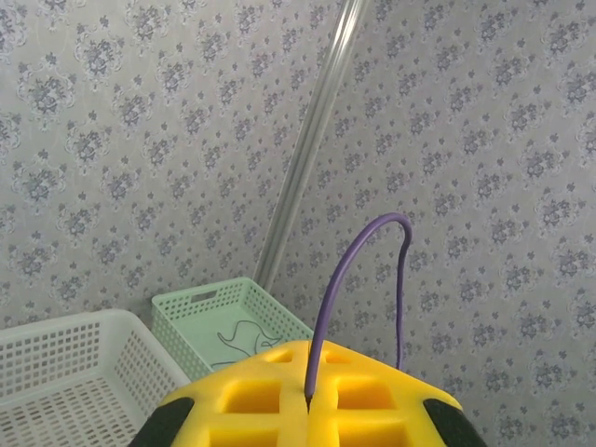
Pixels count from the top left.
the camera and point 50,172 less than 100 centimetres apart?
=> yes
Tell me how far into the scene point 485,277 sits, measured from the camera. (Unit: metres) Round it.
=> 0.69 metres
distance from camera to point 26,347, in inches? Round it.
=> 20 inches
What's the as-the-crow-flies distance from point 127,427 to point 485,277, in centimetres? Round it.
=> 66 centimetres
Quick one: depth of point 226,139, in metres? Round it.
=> 0.74 metres
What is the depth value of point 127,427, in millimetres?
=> 535 millimetres
